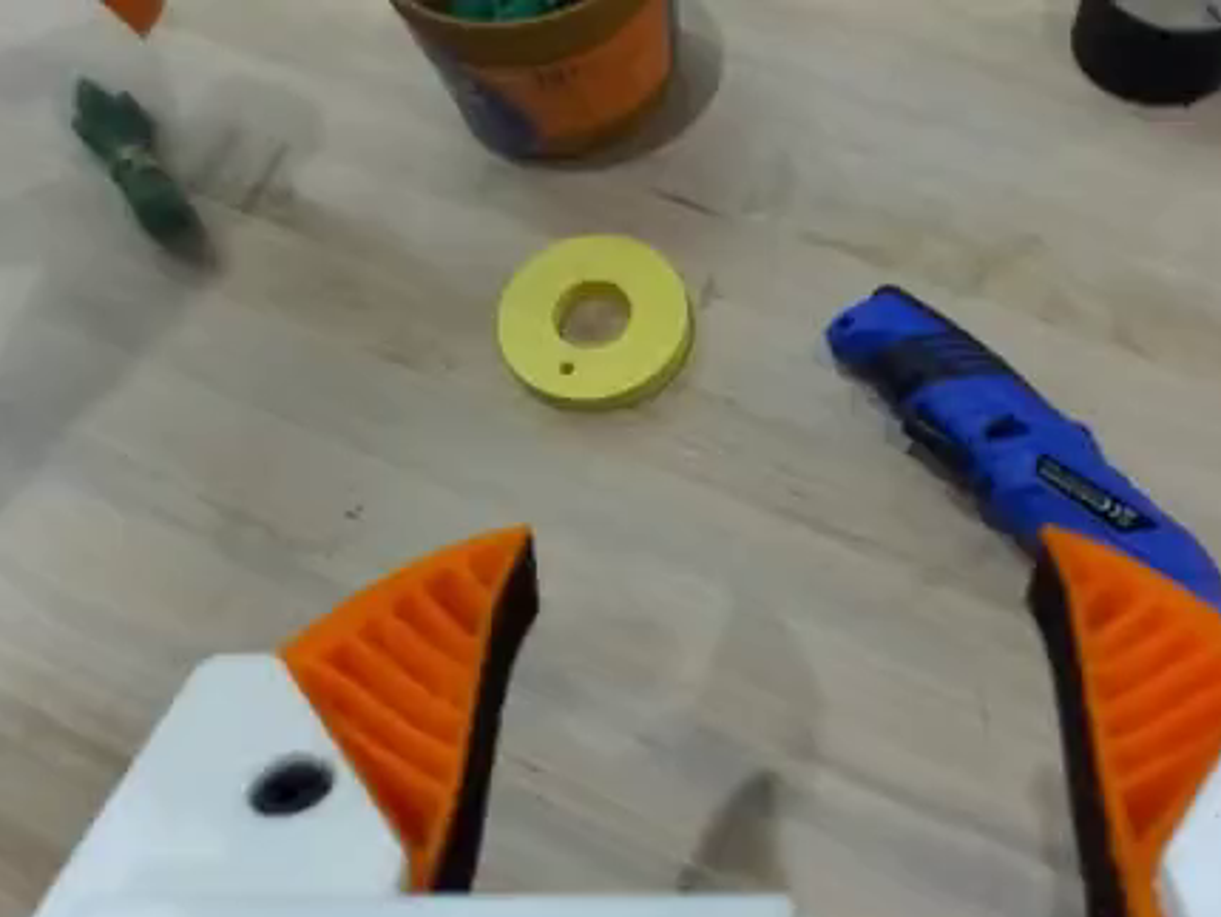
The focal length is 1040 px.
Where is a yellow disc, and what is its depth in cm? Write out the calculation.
Pixel: (611, 373)
Edge pixels: (498, 322), (691, 322)
Size in the image = 691 - 498 = 193 px
True size ≈ 9.0 cm
Depth = focal length · true size / size in the image = 1040 · 9.0 / 193 = 48.5 cm
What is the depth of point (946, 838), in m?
0.401
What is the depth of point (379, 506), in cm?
46.7
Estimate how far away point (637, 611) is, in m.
0.442
